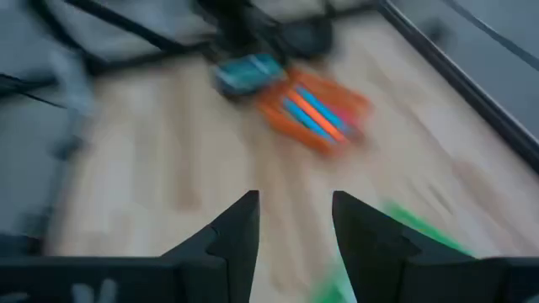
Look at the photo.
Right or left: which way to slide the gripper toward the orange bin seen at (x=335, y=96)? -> Right
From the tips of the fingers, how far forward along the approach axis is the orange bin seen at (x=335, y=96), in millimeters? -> 378 mm
